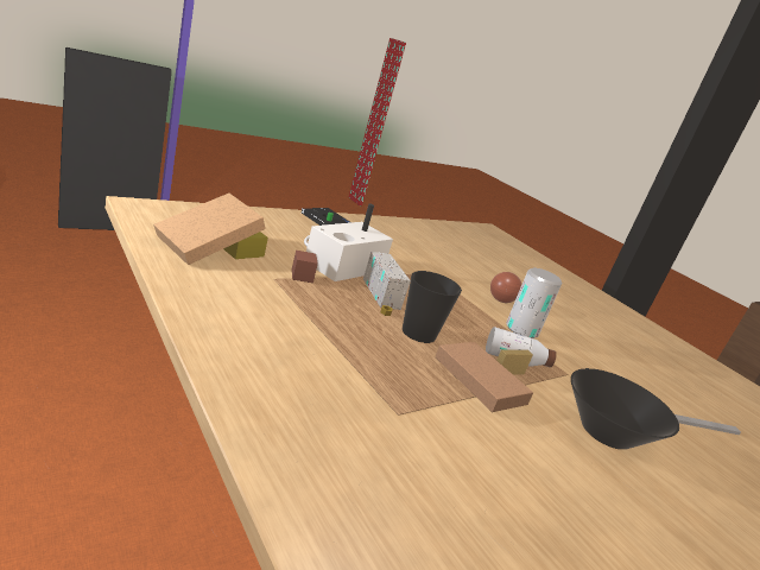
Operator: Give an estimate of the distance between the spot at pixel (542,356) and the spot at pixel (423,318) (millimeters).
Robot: Approximately 213 mm.
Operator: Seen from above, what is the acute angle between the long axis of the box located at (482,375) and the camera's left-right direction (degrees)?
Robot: Approximately 58°.
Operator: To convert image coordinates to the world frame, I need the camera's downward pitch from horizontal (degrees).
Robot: Approximately 23°.
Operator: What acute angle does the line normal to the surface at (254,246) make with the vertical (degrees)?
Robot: Approximately 90°.
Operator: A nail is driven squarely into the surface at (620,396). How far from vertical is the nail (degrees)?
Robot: Approximately 55°.
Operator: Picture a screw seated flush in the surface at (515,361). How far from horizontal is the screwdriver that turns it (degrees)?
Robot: Approximately 0°.
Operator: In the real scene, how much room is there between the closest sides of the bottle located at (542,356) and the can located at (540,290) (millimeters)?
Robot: Approximately 80 mm.
